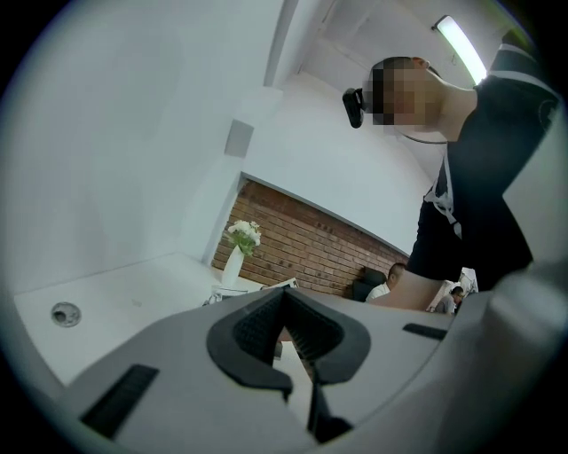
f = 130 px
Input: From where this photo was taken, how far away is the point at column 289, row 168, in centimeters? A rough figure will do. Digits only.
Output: 94
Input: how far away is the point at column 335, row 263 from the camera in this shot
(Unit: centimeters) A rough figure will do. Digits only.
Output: 115
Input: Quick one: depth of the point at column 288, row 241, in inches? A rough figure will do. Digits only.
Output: 41
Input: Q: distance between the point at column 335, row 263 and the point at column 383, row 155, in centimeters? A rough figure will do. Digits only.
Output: 138
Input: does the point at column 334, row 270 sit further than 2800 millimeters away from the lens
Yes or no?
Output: no
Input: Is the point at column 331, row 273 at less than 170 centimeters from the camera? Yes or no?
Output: yes
